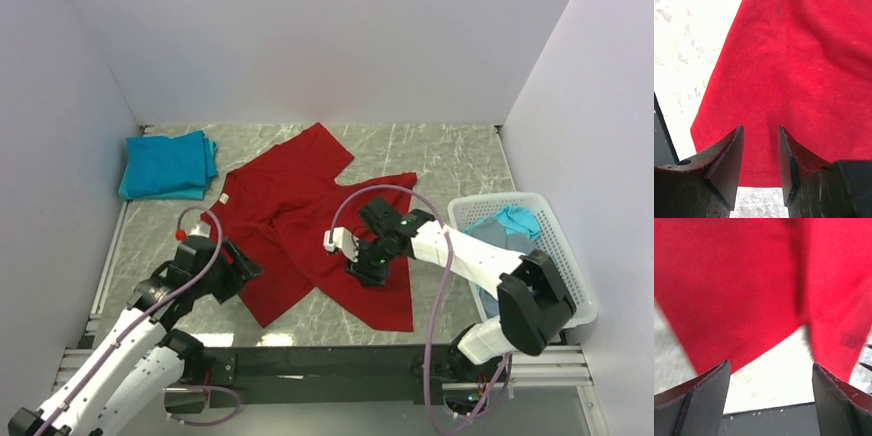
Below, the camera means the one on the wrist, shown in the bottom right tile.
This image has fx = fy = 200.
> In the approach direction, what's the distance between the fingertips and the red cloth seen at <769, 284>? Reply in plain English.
Measured along the approach axis, the fingertips are short of the red cloth seen at <769, 284> by 0.128m.
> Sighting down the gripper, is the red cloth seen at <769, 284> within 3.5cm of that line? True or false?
true
